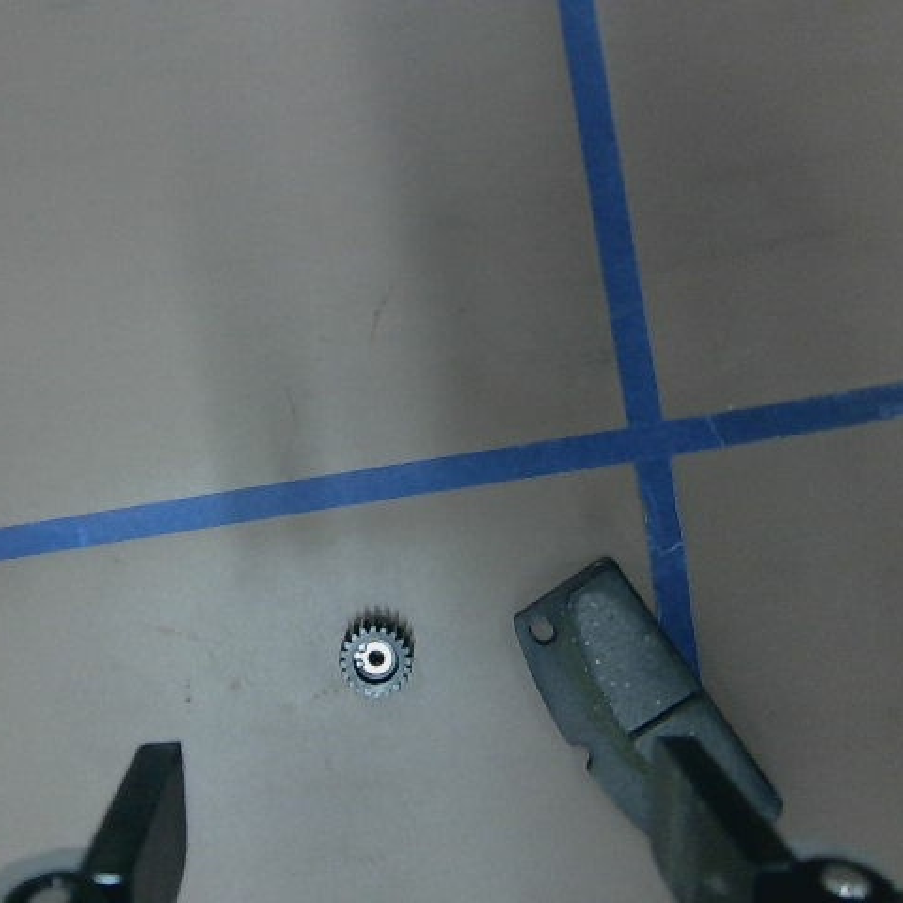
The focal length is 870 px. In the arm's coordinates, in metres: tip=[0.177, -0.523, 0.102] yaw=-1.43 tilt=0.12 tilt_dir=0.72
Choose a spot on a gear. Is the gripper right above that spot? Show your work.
Gear: pixel (375, 649)
Going straight down, the gripper lands at: (413, 646)
Gap right in the image ~ -0.012 m
Gap up in the image ~ 0.000 m
Image right, in the arm's axes = (cos(yaw), sin(yaw)) = (cos(-1.43), sin(-1.43)) = (0.140, -0.990)
Image up, in the arm's axes = (-sin(yaw), cos(yaw)) = (0.990, 0.140)
Move = gap right * image right + gap up * image up = -0.012 * (0.140, -0.990) + 0.000 * (0.990, 0.140) = (-0.002, 0.012) m
Target = tip + move = (0.177, -0.523) + (-0.002, 0.012) = (0.175, -0.511) m
Length of the move = sqrt((-0.002)**2 + 0.012**2) = 0.012 m
Lined up (within 0.02 m)? 0.012 < 0.02, so yes
